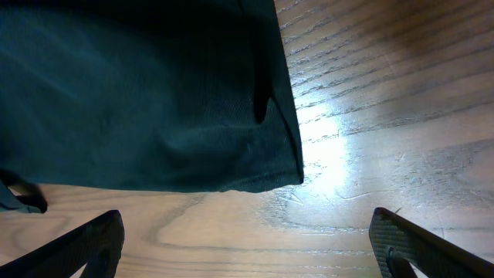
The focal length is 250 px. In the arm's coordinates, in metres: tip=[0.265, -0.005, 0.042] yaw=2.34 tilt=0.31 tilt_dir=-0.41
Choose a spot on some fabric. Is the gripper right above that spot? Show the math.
Fabric: pixel (148, 107)
Going straight down, the gripper lands at: (272, 151)
Error right in the image: about -0.077 m
Error up in the image: about 0.016 m
Image right, in the arm's axes = (cos(yaw), sin(yaw)) = (cos(2.34), sin(2.34)) = (-0.696, 0.718)
Image up, in the arm's axes = (-sin(yaw), cos(yaw)) = (-0.718, -0.696)
Move = error right * image right + error up * image up = -0.077 * (-0.696, 0.718) + 0.016 * (-0.718, -0.696) = (0.042, -0.066) m
Target = tip + move = (0.265, -0.005) + (0.042, -0.066) = (0.307, -0.071) m
Length of the move = sqrt(0.042^2 + (-0.066)^2) = 0.078 m
Lined up (within 0.02 m)? 0.078 >= 0.02, so no
